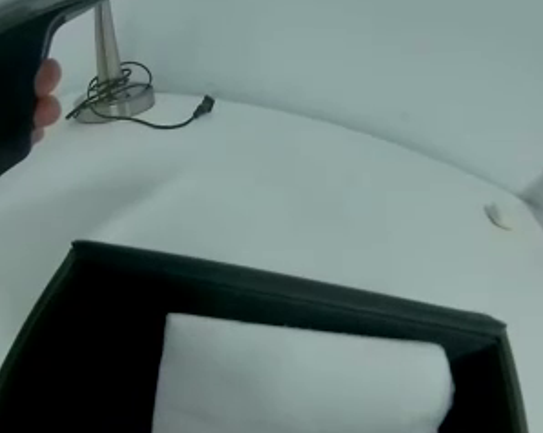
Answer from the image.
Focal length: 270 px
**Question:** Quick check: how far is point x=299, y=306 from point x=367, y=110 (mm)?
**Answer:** Just about 477mm.

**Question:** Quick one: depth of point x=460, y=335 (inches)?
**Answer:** Point x=460, y=335 sits about 3.7in away.

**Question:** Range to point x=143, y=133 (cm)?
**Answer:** Maybe 42.5cm.

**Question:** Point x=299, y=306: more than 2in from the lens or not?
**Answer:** yep

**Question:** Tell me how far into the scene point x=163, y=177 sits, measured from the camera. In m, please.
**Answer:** The camera is 0.331m from point x=163, y=177.

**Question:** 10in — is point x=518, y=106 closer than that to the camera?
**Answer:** nope

